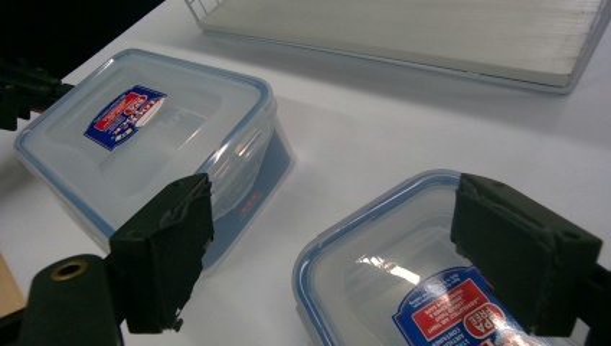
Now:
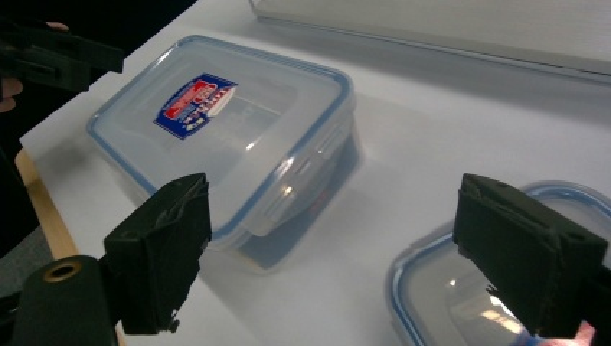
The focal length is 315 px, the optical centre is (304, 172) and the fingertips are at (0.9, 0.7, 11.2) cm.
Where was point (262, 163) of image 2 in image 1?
[185, 168]
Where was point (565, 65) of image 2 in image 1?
[470, 70]
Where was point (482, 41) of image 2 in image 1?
[400, 49]
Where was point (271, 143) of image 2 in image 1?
[194, 149]
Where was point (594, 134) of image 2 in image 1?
[489, 129]
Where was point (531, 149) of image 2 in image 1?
[438, 144]
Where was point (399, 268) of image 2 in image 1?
[306, 258]
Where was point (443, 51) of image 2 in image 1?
[369, 59]
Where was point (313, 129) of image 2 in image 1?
[233, 133]
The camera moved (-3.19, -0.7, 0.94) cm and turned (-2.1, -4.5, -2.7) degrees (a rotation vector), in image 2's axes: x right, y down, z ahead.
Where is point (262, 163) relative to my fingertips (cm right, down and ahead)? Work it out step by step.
Match in image 1: (185, 168)
Lens distortion: small
Without the rotation = (185, 168) rotated by (2.1, 4.5, 2.7) degrees = (213, 152)
Disparity in x = 213 - 262 = -49 px
Pixels from centre = 213 - 304 = -91 px
Depth = (focal length * move right - pixels from centre * move ahead) / disparity = (315 * (-3.19) - (-91) * 0.94) / (-49) = (-1004.85 - (-85.54)) / (-49) = -919.31 / (-49) = 18.8 cm
Right of the camera = (x - centre x) * depth / focal length = (262 - 304) * 18.8 / 315 = -2.5 cm
Down from the camera = (y - centre y) * depth / focal length = (163 - 172) * 18.8 / 315 = -0.5 cm
From the fingertips = (right, down, depth) - fingertips = (-2.5, -0.5, 18.8) - (0.9, 0.7, 11.2) = (-3.4, -1.2, 7.6) cm
If I closed now, would that point be between the fingertips? no
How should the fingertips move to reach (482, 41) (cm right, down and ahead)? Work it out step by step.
Match in image 1: (400, 49)
Lens distortion: small
Without the rotation = (400, 49) rotated by (2.1, 4.5, 2.7) degrees = (436, 37)
Disparity in x = 436 - 482 = -46 px
Pixels from centre = 436 - 304 = 132 px
Depth = (focal length * move right - pixels from centre * move ahead) / disparity = (315 * (-3.19) - 132 * 0.94) / (-46) = (-1004.85 - 124.08) / (-46) = -1128.93 / (-46) = 24.5 cm
Right of the camera ≈ 13.9 cm
Down from the camera ≈ -10.4 cm
From the fingertips = (right, down, depth) - fingertips = (13.9, -10.4, 24.5) - (0.9, 0.7, 11.2) = (13.0, -11.1, 13.3) cm
If I closed now, would that point be between the fingertips? no
